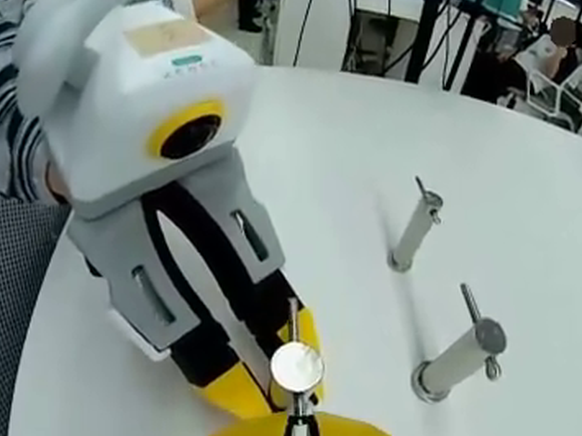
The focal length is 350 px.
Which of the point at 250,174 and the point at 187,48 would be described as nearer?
the point at 187,48

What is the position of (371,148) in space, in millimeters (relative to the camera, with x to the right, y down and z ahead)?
(80, -71, 340)

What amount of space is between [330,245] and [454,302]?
0.10 m

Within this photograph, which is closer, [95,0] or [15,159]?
[95,0]

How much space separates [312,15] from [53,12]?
1990 mm

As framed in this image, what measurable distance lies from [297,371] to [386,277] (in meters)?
0.13

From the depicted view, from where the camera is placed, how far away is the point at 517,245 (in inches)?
10.73

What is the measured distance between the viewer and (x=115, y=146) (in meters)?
0.09

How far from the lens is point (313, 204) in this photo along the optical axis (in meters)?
0.27

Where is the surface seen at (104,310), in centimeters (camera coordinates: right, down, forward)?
(-11.6, 5.4, 18.7)

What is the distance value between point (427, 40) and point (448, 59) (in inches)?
50.07

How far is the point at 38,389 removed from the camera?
0.14m

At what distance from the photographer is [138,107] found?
8.3cm

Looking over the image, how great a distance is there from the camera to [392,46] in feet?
7.35

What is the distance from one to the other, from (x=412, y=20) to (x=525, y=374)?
2.01 m

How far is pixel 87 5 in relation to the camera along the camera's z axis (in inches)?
3.02

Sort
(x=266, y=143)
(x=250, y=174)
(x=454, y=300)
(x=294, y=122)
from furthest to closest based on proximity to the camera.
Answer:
(x=294, y=122)
(x=266, y=143)
(x=250, y=174)
(x=454, y=300)

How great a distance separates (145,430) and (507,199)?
37.8 cm

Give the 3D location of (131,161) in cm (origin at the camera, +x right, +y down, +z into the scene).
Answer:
(-4.9, -1.9, 10.0)

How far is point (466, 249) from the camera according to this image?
0.26 meters

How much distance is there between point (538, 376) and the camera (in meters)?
0.18

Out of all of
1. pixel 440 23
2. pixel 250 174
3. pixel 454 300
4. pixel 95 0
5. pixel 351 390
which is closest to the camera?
pixel 95 0
